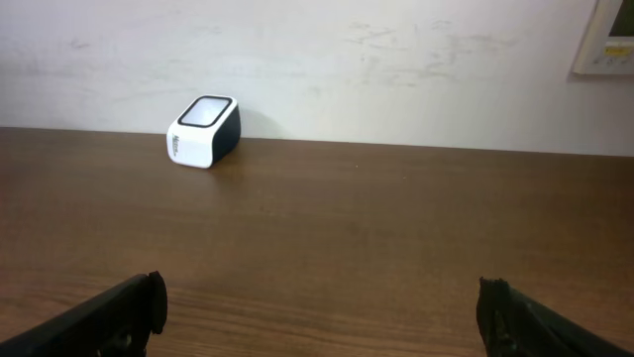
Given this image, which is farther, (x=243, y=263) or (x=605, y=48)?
(x=605, y=48)

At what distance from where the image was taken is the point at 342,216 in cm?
41.6

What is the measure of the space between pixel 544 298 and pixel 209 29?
2.002ft

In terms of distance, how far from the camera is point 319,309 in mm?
292

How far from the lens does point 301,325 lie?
0.911ft

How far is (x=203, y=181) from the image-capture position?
0.497 m

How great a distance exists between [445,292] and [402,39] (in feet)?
1.334

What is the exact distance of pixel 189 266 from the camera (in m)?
0.341

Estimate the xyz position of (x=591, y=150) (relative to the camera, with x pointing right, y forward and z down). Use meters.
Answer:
(0.506, 0.580, -0.049)

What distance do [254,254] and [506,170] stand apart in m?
0.435

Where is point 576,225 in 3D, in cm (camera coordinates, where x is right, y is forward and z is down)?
(32.9, 40.0, 6.1)

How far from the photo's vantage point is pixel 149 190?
47.7cm

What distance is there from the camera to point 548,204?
1.442ft

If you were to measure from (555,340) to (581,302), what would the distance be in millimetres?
318

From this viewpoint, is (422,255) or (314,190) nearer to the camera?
(422,255)

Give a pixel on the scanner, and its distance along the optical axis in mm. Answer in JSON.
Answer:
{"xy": [204, 131], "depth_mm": 513}

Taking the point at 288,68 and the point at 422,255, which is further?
the point at 288,68

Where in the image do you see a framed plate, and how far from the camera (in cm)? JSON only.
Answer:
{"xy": [606, 40], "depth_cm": 48.4}

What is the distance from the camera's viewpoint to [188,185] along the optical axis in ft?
1.601
